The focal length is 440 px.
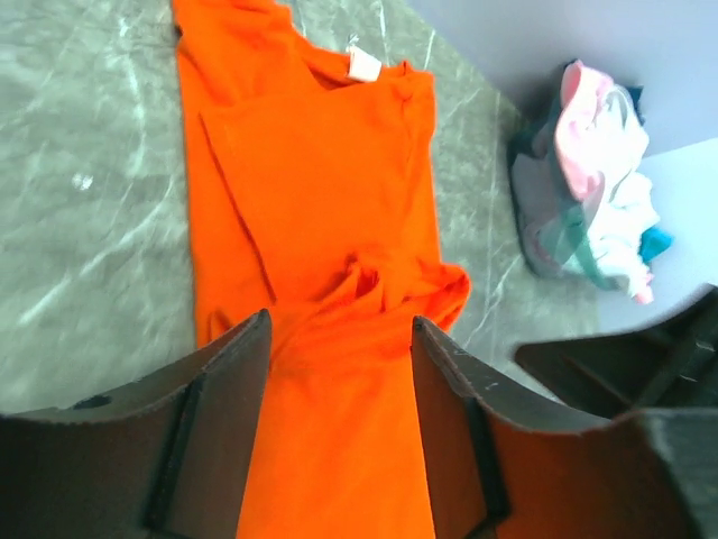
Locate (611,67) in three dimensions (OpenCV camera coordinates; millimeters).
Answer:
(314, -252, 536)

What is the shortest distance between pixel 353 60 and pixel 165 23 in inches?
4.95

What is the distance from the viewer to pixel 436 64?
463 mm

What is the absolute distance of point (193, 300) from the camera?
0.229 meters

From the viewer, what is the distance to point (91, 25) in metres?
0.212

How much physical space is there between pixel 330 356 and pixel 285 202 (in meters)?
0.098

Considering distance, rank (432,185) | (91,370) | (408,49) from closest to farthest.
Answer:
1. (91,370)
2. (432,185)
3. (408,49)

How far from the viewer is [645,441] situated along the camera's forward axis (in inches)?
1.34

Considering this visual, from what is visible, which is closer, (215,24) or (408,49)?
(215,24)

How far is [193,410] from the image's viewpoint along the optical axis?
8.2cm

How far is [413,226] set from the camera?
0.360 m

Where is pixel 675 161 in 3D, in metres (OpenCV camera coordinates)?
(0.531, -0.185, 0.724)

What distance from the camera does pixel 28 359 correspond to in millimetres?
175

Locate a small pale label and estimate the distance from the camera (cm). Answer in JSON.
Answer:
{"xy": [365, 67], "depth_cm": 31.8}

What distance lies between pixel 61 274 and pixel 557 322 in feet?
1.905

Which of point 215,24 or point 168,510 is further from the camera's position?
point 215,24

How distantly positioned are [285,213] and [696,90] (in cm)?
61.5

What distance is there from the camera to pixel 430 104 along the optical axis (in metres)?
0.391
